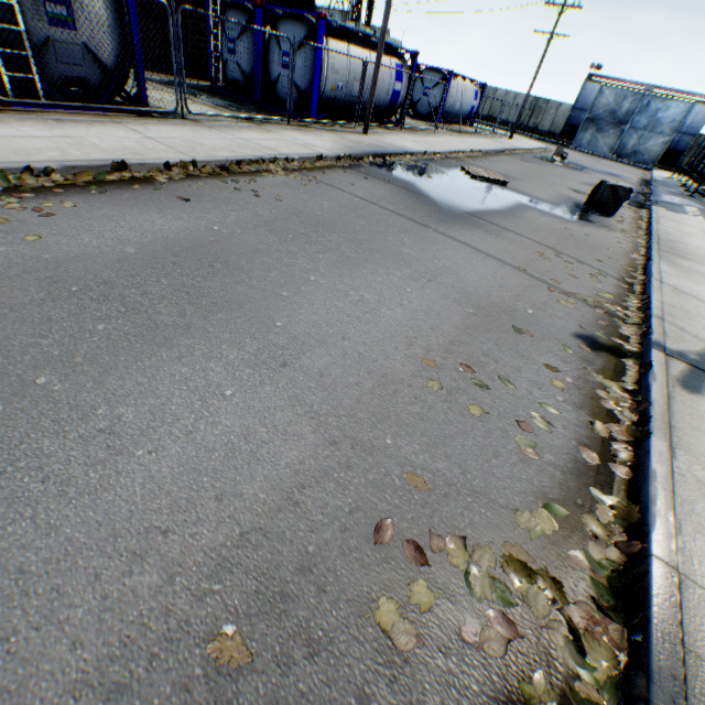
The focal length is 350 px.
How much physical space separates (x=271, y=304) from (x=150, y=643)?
2.74 m

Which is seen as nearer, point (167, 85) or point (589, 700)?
point (589, 700)

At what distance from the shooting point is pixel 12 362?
2439 millimetres

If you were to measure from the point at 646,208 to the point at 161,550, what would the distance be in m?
18.2

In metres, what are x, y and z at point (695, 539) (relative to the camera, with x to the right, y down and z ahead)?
(2.09, 1.14, 2.15)

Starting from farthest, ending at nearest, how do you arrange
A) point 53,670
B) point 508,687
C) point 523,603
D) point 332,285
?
point 332,285, point 523,603, point 508,687, point 53,670

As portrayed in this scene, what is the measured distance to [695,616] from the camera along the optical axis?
70.5 inches

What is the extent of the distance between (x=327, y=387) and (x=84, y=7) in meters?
9.60

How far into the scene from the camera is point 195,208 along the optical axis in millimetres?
5188

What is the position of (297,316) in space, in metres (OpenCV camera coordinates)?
(-0.55, -0.36, 3.54)

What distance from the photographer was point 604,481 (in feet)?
8.61

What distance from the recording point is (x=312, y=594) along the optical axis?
67.7 inches

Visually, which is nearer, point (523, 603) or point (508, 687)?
point (508, 687)

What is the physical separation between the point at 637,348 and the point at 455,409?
2.99 metres

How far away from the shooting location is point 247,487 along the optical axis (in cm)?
207

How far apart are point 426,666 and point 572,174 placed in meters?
22.7

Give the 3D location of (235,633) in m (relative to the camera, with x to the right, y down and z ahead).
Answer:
(-0.51, 1.22, 1.53)

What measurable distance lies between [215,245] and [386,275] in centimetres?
220

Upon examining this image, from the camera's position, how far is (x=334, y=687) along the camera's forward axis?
148 centimetres

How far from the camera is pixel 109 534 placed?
1.75 meters

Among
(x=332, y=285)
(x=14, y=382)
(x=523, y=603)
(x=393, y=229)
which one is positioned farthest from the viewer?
(x=393, y=229)

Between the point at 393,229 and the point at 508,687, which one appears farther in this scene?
the point at 393,229

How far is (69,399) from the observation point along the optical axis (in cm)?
230
